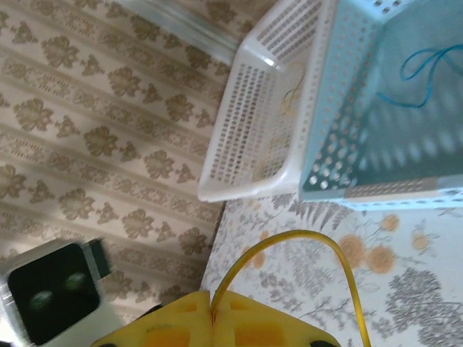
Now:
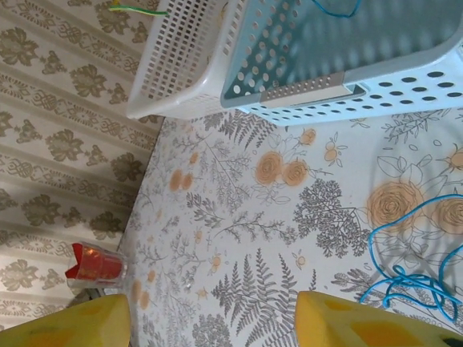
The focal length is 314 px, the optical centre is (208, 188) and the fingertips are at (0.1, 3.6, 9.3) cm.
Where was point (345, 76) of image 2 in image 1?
[439, 182]
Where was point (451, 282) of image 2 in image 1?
out of view
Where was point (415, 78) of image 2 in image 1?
out of view
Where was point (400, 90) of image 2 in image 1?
out of view
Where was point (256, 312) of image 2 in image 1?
out of view
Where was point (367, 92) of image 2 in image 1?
[461, 192]
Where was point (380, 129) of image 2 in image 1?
out of view
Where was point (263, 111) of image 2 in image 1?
[343, 201]
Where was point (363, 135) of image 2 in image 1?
[456, 225]
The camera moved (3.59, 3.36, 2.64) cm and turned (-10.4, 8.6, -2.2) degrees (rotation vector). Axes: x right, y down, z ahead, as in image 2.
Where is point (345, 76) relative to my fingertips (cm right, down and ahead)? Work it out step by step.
In image 1: (439, 182)
Lens distortion: small
Without the rotation = (439, 182) rotated by (10.4, -8.6, 2.2) degrees = (377, 135)
Disparity in y = 135 - 76 = 59 px
Pixels from centre = 135 - 188 = -53 px
Depth = (focal length × move down - pixels from centre × move ahead) / disparity = (314 × 3.36 - (-53) × 2.64) / 59 = (1055.04 - (-139.92)) / 59 = 1194.96 / 59 = 20.3 cm
Right of the camera = (x - centre x) × depth / focal length = (345 - 208) × 20.3 / 314 = 8.9 cm
Down from the camera = (y - centre y) × depth / focal length = (76 - 188) × 20.3 / 314 = -7.2 cm
Offset = (right, down, depth) - fingertips = (8.9, -7.2, 20.3) - (0.1, 3.6, 9.3) = (8.8, -10.8, 11.0) cm
If I closed now, would that point be between the fingertips? no
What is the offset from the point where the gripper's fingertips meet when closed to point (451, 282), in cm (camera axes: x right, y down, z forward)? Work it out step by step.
In image 1: out of view, so can't triangulate
Estimated depth ≈ 19.3 cm
Right of the camera ≈ 15.2 cm
Down from the camera ≈ 5.9 cm
Offset = (right, down, depth) - fingertips = (15.2, 5.9, 19.3) - (0.1, 3.6, 9.3) = (15.1, 2.3, 10.0) cm
If I closed now, would that point be between the fingertips? no
